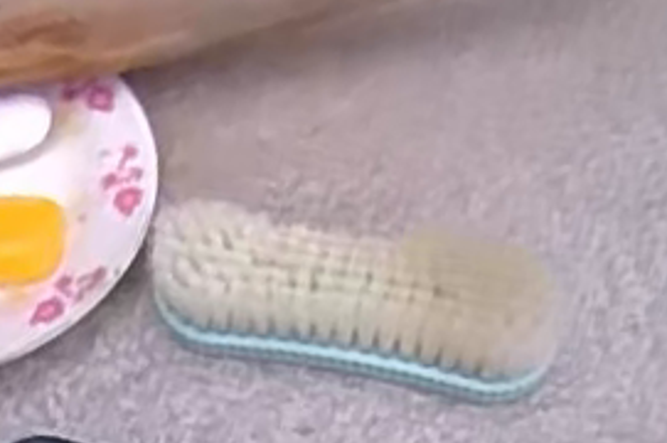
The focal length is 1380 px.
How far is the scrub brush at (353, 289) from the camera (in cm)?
52.9
